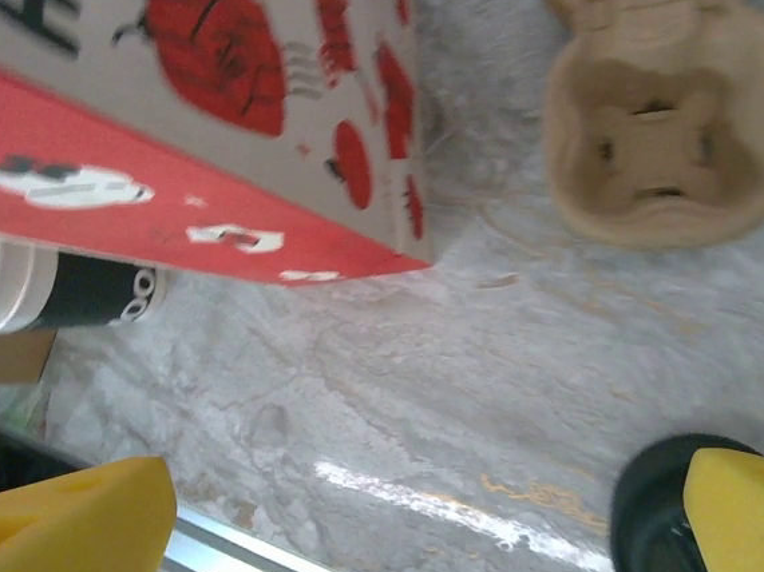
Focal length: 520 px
Question: If the gripper was sweeping rightward in the camera view to line up with the brown cup carrier located at (677,143) and stopped now, which describes its error, stopped short or overshot?
[A] overshot
[B] stopped short
Answer: [B] stopped short

Question: To centre the brown cup carrier located at (677,143), which direction would be counterproductive to pan, right or left?
[A] left
[B] right
Answer: [A] left

Question: Rejecting the object shown higher in the frame, which of the brown cup carrier located at (677,143) or the paper cup located at (46,288) would be chosen?
[A] the brown cup carrier
[B] the paper cup
Answer: [B] the paper cup

